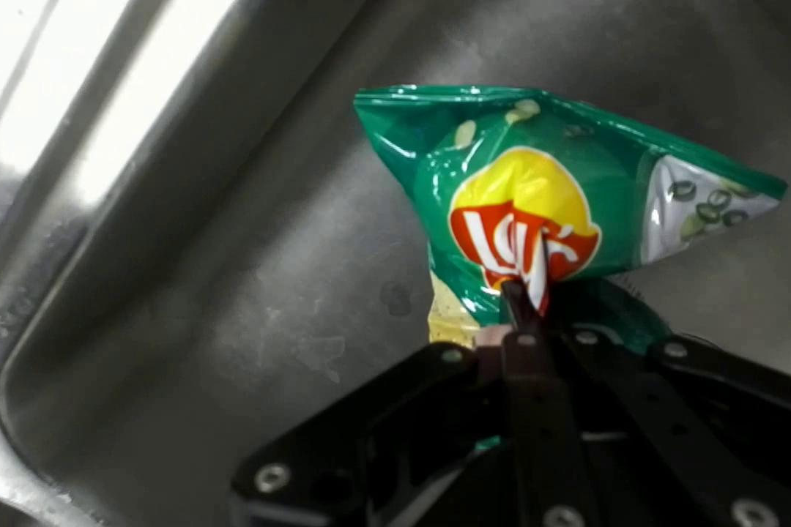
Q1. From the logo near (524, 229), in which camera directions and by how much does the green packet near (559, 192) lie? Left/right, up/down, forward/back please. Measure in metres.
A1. right: 0.009 metres, up: 0.009 metres, back: 0.003 metres

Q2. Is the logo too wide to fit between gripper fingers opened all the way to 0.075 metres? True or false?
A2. false

